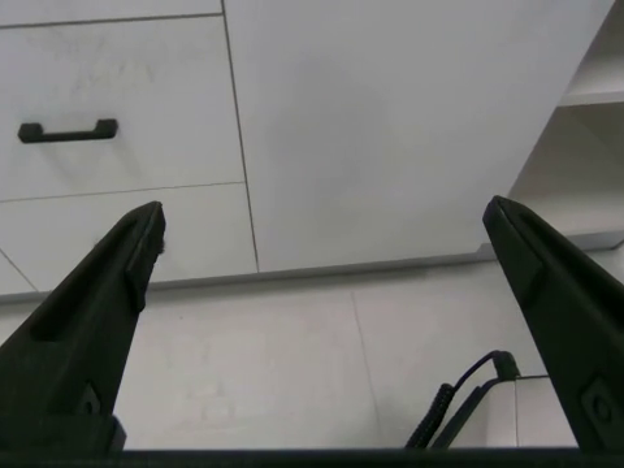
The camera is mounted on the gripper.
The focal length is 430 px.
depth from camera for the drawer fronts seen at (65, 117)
461 millimeters.
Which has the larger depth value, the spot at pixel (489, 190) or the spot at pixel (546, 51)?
The spot at pixel (489, 190).
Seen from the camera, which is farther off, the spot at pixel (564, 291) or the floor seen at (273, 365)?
The floor seen at (273, 365).
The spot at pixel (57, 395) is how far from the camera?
70 millimeters.
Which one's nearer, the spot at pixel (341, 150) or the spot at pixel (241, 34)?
The spot at pixel (241, 34).
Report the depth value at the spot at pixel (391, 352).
749 millimeters.
